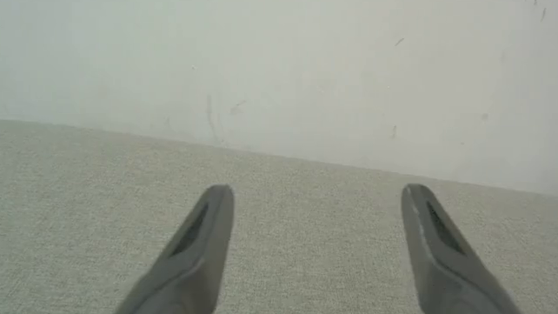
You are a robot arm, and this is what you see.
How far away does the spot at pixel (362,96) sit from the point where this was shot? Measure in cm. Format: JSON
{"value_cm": 58.8}

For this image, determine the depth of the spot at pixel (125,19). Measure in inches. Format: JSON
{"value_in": 22.2}

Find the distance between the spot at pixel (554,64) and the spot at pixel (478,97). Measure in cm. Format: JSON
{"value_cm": 11.1}

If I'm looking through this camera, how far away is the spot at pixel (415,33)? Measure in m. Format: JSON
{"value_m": 0.544}

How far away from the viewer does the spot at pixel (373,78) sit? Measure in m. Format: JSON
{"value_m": 0.576}

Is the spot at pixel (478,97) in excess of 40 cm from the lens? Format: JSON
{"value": true}

